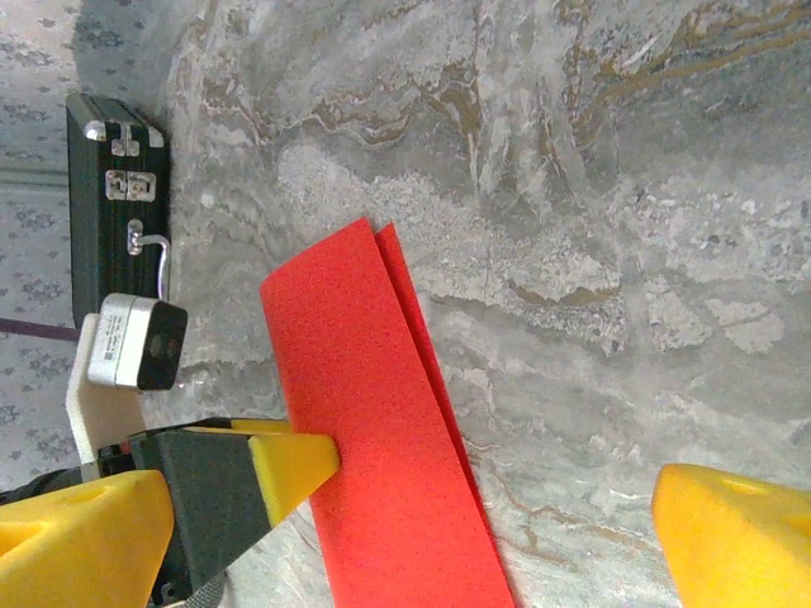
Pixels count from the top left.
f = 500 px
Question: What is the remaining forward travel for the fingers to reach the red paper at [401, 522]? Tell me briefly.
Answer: 8.0 cm or so.

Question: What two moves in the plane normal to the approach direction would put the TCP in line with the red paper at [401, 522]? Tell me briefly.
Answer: About 0.3 cm to the left and 10.0 cm down.

